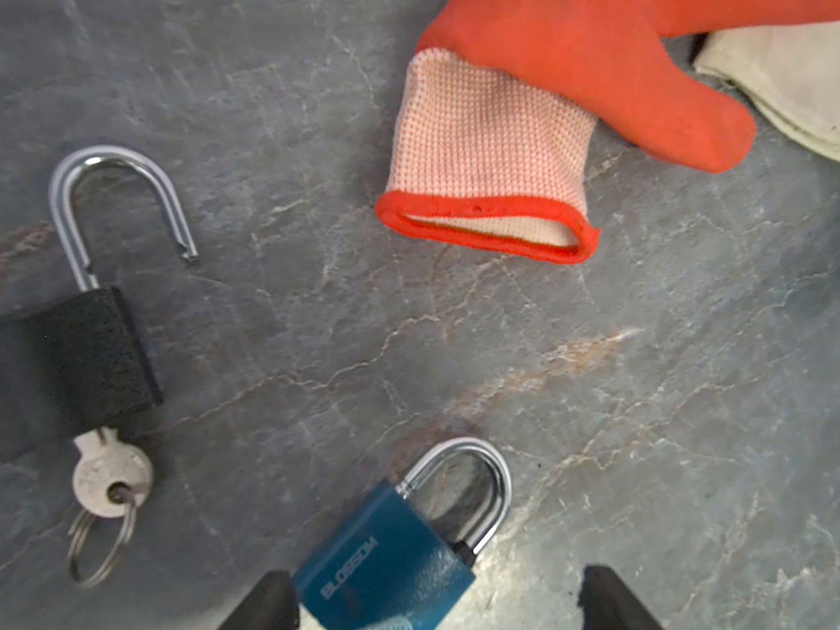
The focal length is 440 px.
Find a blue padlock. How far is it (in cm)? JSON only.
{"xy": [381, 583], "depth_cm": 11.4}
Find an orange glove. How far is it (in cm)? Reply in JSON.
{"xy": [561, 24], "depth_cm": 11.2}
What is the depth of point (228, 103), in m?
0.12
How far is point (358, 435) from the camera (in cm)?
12.7
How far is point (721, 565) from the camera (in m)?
0.17
